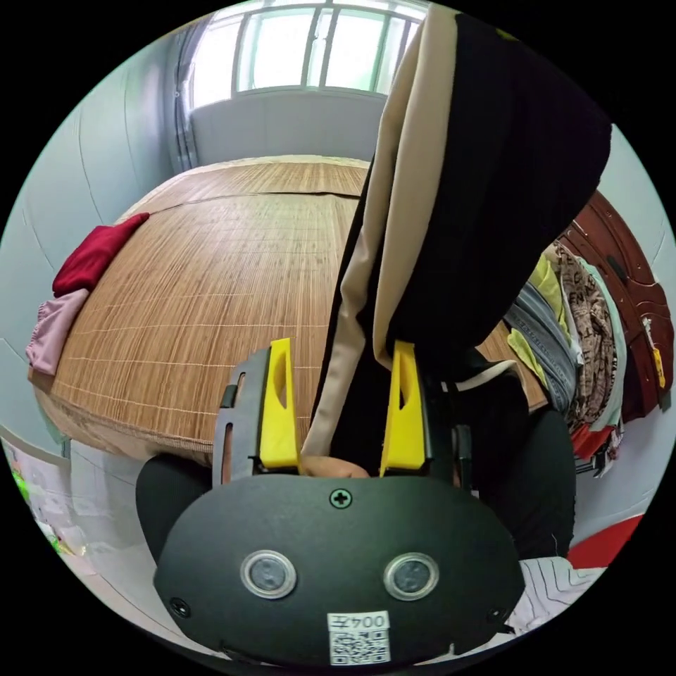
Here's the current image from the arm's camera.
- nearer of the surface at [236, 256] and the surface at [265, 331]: the surface at [265, 331]
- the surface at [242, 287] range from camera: 34 centimeters
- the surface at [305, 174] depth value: 76 centimeters
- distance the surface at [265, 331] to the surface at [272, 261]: 18 centimeters
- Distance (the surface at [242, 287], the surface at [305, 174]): 85 centimeters
